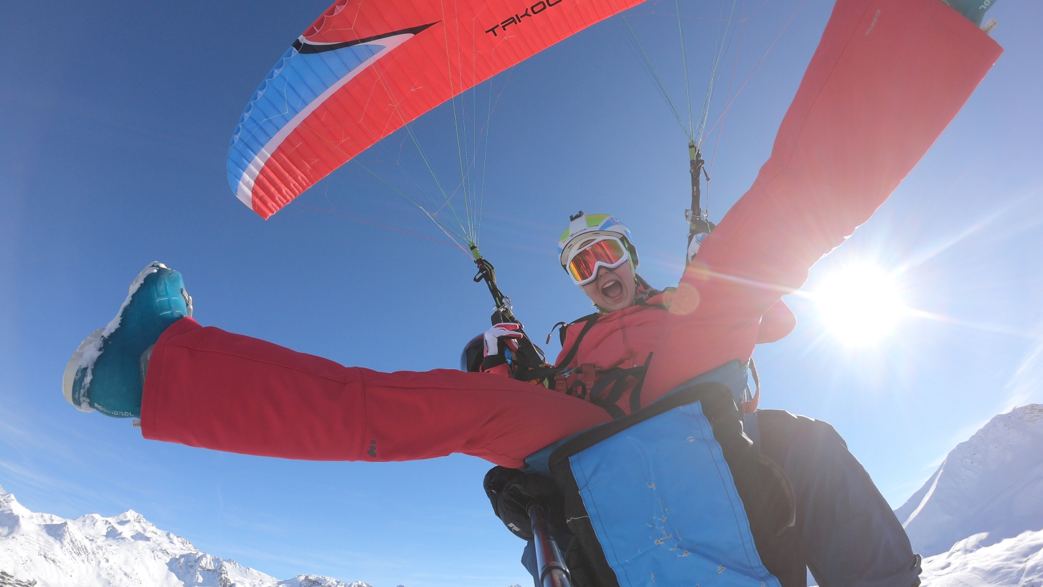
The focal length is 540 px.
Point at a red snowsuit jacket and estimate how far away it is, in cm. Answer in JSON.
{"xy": [632, 350], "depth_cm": 125.9}
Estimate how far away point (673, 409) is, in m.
0.76
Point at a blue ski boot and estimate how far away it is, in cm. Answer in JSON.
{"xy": [126, 345], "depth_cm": 79.5}
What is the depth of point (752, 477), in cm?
75.0
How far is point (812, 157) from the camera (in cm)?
72.9
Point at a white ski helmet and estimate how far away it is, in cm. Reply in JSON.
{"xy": [592, 232], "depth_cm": 172.0}
